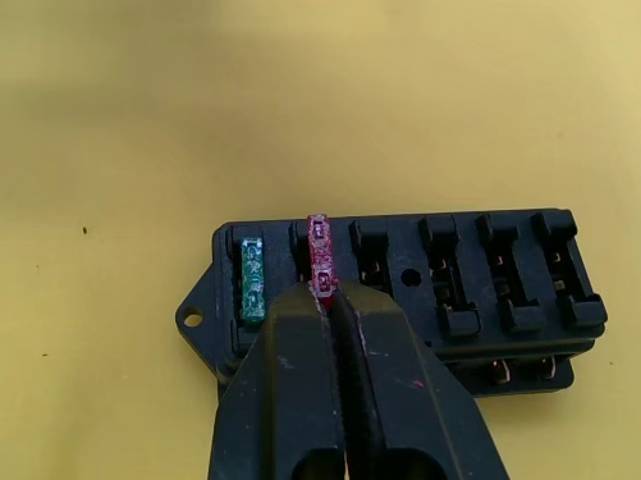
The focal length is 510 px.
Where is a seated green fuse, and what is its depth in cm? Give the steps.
Pixel: (251, 277)
Endpoints: (253, 237), (253, 324)
Size in pixels = 324 − 237 = 87 px
Actual size ≈ 2.1 cm
Depth = focal length × actual size ÷ size in pixels = 510 × 2.1 ÷ 87 = 12.3 cm
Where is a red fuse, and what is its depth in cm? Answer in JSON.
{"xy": [319, 252], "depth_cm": 10.8}
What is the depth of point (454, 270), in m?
0.131
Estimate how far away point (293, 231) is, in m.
0.125
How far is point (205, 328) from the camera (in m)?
0.129
